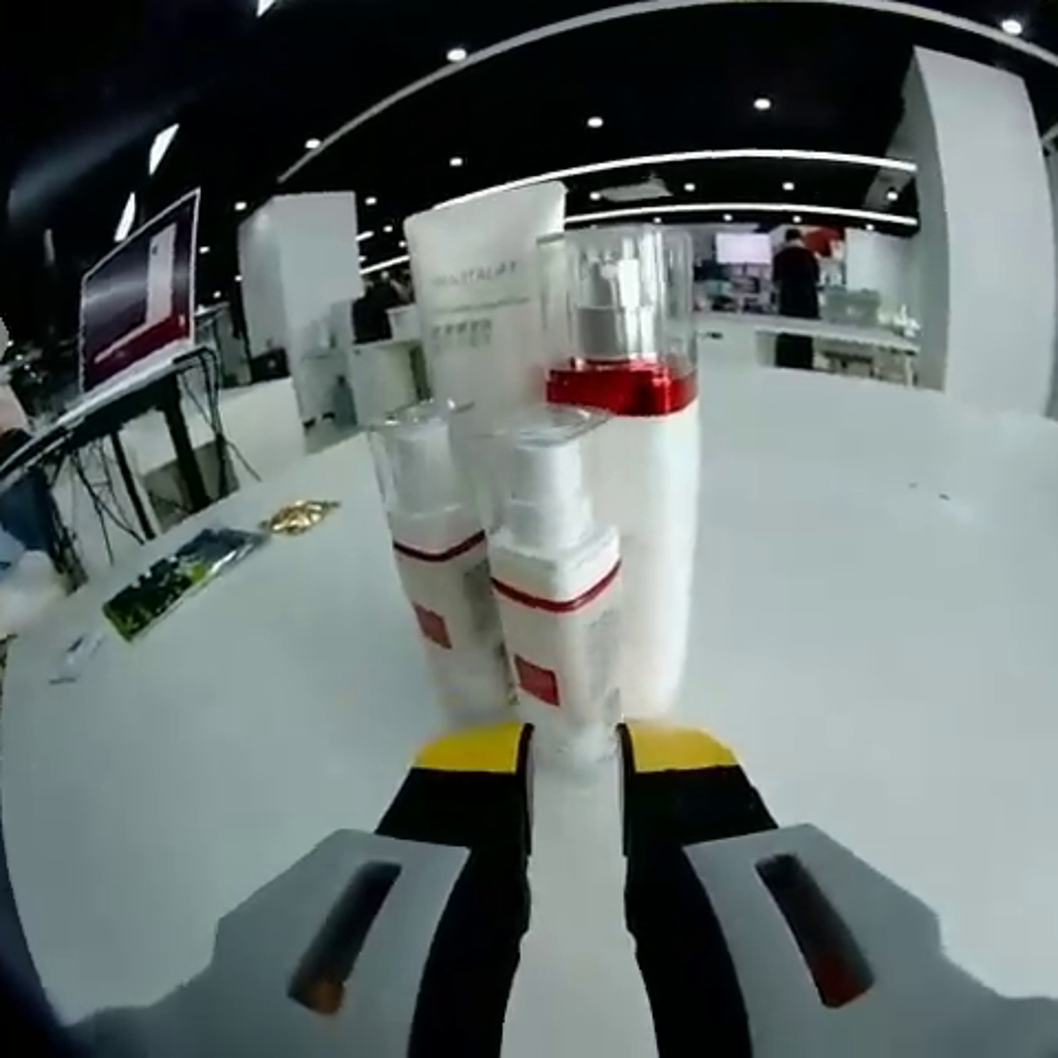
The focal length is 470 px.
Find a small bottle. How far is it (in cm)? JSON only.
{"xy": [554, 560], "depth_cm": 10.6}
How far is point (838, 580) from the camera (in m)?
0.24
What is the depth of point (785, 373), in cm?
82.6
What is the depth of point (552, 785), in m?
0.15
